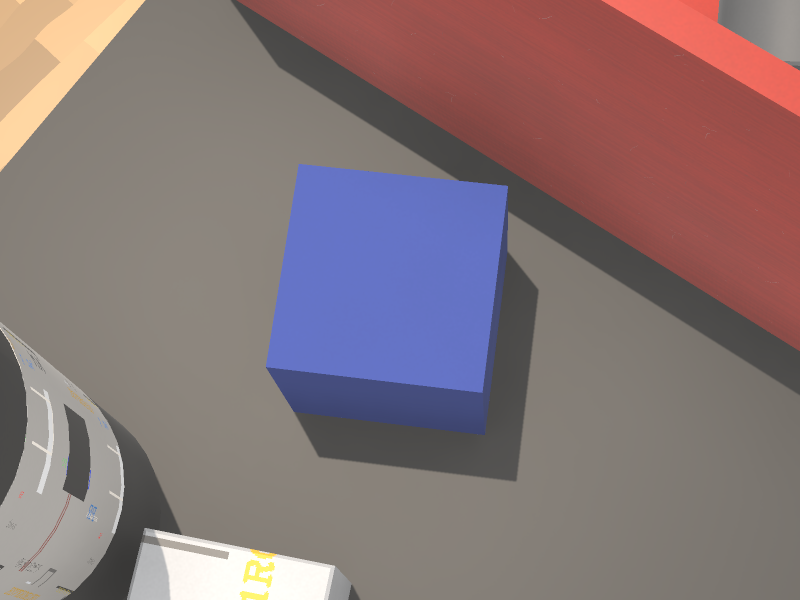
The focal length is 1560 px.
In this photo, of the cube at pixel (390, 298) and the point at (104, 210), the one closer to the camera is the cube at pixel (390, 298).
The point at (76, 234) appears at a camera distance of 0.415 m.
From the lens, the point at (322, 544) is about 0.388 m away.
The depth of the point at (553, 452) is 0.391 m.
Depth-wise, of the point at (154, 561) and the point at (171, 126), the nearer is the point at (154, 561).
